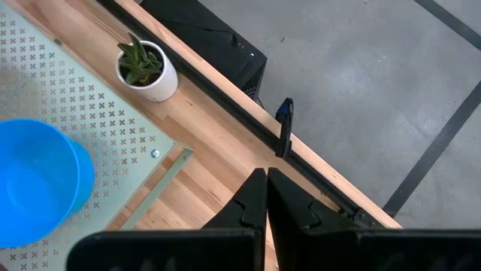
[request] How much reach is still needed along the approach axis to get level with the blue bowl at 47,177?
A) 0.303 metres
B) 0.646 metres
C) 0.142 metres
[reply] C) 0.142 metres
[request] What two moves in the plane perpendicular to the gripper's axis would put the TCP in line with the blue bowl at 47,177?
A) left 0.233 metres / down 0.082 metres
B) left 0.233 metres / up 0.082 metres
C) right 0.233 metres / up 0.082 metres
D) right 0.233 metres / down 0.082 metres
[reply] A) left 0.233 metres / down 0.082 metres
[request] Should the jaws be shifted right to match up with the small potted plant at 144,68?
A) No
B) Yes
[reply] A) No
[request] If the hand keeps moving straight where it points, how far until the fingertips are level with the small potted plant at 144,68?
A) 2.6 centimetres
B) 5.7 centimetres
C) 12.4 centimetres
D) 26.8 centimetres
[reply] D) 26.8 centimetres
